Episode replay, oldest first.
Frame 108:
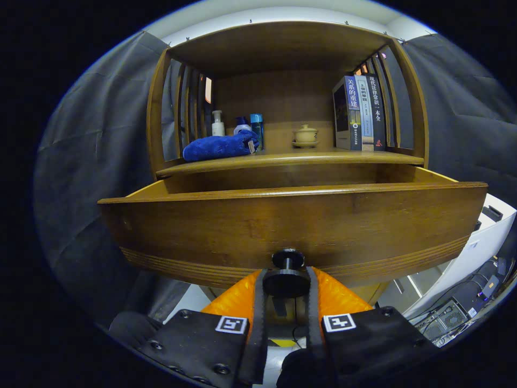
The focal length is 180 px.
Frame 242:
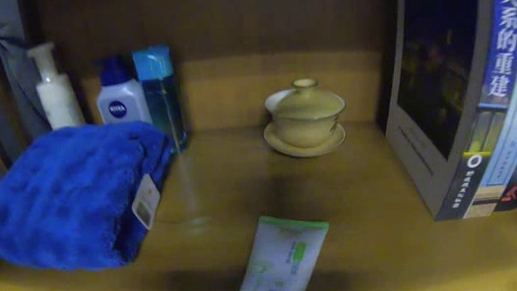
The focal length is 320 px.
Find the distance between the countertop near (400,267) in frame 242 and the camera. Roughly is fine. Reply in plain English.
The distance from the camera to the countertop near (400,267) in frame 242 is 0.21m.
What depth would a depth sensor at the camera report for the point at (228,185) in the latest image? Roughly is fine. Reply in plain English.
Relative to the camera, the point at (228,185) in the latest image sits at a depth of 0.33m.
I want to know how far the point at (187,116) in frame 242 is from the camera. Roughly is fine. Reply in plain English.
The point at (187,116) in frame 242 sits 0.43m from the camera.
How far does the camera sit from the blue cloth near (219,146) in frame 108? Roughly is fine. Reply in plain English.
In camera coordinates, the blue cloth near (219,146) in frame 108 has a depth of 0.41m.
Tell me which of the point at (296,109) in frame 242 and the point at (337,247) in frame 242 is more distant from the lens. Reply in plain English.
Between the point at (296,109) in frame 242 and the point at (337,247) in frame 242, the object deeper in the scene is the point at (296,109) in frame 242.
